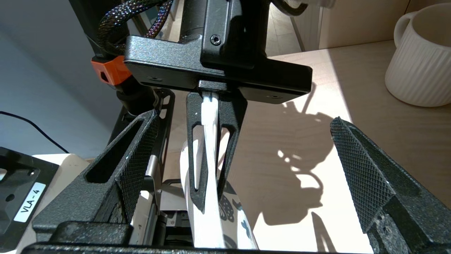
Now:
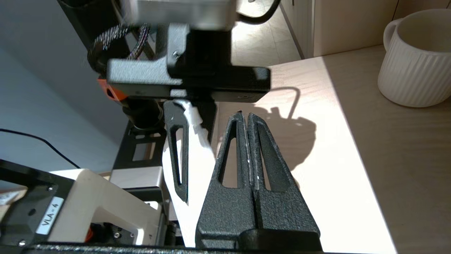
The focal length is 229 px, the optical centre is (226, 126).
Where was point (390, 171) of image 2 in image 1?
hidden
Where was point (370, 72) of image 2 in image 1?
[377, 68]
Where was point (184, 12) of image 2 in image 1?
out of view
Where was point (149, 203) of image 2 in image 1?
[140, 192]
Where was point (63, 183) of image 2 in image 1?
[46, 168]
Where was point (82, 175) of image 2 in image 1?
[68, 160]
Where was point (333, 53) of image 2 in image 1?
[339, 46]
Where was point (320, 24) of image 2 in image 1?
[328, 14]
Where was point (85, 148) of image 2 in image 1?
[77, 133]
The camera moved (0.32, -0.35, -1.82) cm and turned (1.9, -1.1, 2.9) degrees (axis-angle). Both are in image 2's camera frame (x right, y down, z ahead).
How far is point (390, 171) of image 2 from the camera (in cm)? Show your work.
In image 1: hidden, so can't triangulate
Estimated depth ≈ 28.0 cm
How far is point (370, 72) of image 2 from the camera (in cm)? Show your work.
In image 1: (377, 68)
Lens distortion: small
With the camera's turn undone = (377, 68) rotated by (-1.9, 1.1, -2.9) degrees = (379, 68)
Disparity in x = 379 - 370 = 9 px, too small to triangulate
Estimated depth ≈ 38.4 cm
